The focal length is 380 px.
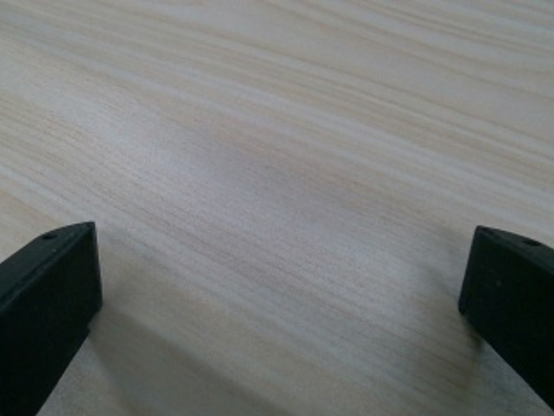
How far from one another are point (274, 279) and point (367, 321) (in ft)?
0.084

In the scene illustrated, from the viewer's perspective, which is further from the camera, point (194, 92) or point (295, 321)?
point (194, 92)

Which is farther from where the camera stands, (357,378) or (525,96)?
(525,96)

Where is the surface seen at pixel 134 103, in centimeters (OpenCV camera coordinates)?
(-4.8, -3.6, 12.3)

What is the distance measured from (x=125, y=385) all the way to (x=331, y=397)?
0.157 feet

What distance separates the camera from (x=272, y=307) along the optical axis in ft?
0.316

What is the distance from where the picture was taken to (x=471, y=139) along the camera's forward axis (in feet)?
0.418

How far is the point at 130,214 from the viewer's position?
0.104m

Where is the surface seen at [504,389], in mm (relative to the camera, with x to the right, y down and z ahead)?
(52, 42, 91)

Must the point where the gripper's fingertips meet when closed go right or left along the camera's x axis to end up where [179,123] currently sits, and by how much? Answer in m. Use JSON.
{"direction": "left", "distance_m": 0.030}

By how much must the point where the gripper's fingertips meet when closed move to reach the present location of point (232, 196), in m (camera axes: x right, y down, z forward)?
(-0.011, -0.010, -0.003)

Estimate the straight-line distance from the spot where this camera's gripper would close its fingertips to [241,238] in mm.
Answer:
12

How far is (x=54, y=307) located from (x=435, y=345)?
0.282 ft

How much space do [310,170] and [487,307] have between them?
0.190ft

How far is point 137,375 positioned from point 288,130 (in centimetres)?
8.3

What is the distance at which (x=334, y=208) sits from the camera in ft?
0.365

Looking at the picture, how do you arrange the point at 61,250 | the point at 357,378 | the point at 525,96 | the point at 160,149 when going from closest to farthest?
the point at 61,250 < the point at 357,378 < the point at 160,149 < the point at 525,96

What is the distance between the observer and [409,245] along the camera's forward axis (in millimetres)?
108

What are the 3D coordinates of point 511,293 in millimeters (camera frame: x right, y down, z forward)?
(44, 16, 75)

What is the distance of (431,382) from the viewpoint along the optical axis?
9.2cm

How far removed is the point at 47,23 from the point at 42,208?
0.084m

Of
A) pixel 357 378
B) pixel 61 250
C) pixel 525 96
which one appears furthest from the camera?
pixel 525 96

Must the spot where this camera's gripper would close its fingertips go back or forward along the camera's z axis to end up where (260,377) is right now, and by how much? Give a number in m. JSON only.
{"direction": "back", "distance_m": 0.024}

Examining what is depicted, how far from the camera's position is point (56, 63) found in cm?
12.9

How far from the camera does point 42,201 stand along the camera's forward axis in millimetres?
103

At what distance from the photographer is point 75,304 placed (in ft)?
0.229

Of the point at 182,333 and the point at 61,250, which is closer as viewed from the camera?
the point at 61,250
